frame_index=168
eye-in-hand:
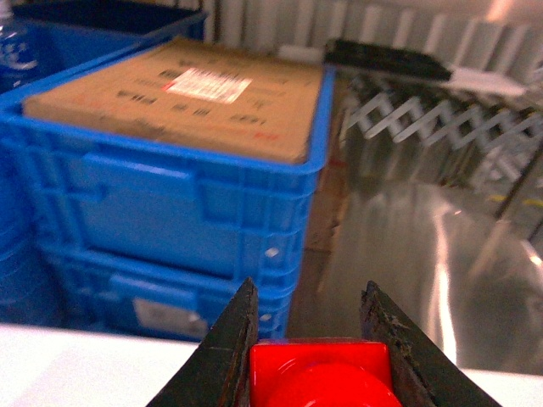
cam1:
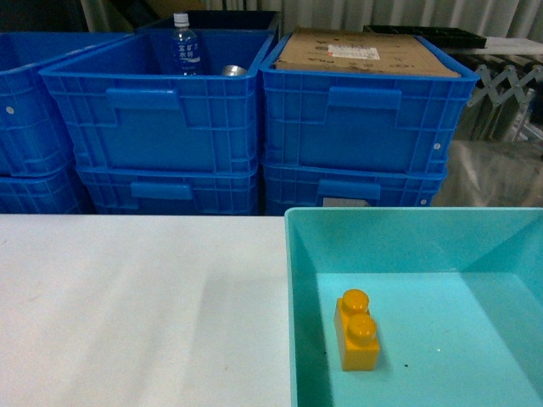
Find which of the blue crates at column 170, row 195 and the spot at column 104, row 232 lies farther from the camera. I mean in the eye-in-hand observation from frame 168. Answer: the spot at column 104, row 232
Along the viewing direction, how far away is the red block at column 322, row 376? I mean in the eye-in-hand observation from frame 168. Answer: around 6.6 centimeters
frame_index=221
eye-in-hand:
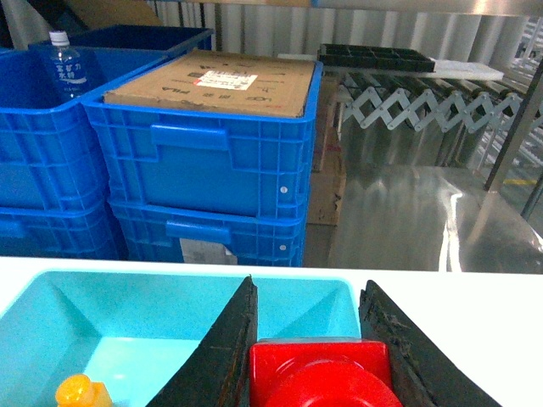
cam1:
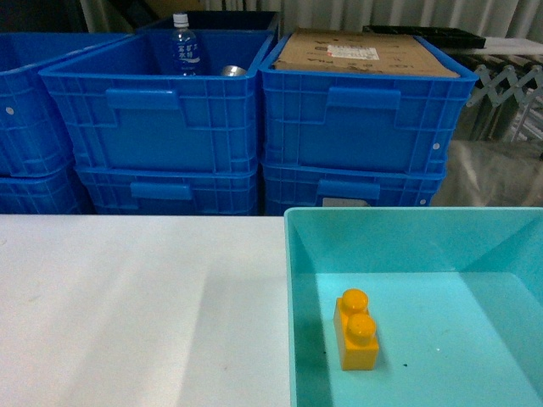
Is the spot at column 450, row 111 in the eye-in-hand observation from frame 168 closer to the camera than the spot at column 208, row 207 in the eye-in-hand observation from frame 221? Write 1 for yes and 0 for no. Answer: 0
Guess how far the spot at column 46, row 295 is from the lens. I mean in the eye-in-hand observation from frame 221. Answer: around 34.1 centimeters
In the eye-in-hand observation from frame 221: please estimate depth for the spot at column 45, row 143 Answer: around 45.2 centimeters
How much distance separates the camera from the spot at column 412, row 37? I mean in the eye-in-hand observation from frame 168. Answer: around 162.2 centimeters
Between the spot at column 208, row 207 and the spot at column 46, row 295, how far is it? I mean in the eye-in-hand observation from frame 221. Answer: around 24.1 centimeters
